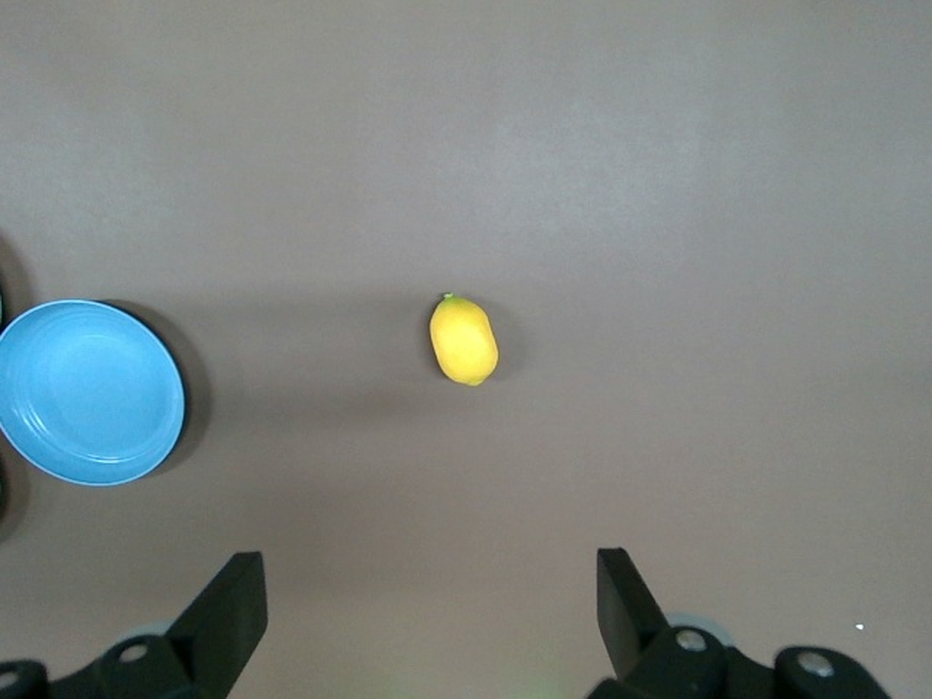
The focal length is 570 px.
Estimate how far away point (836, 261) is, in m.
0.56
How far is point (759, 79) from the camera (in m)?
0.53
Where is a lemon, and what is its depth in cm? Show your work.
Location: (460, 328)
Endpoints: (448, 295), (478, 385)
Apparent size = √((478 − 448)² + (385 − 295)²) = 95 px
Physical size ≈ 9.2 cm
Depth = focal length × physical size / apparent size = 570 × 9.2 / 95 = 55.2 cm
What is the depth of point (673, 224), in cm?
55.9
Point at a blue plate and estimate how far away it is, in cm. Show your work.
Location: (92, 393)
Endpoints: (92, 302), (92, 484)
Apparent size = 484 − 302 = 182 px
Physical size ≈ 19.7 cm
Depth = focal length × physical size / apparent size = 570 × 19.7 / 182 = 61.7 cm
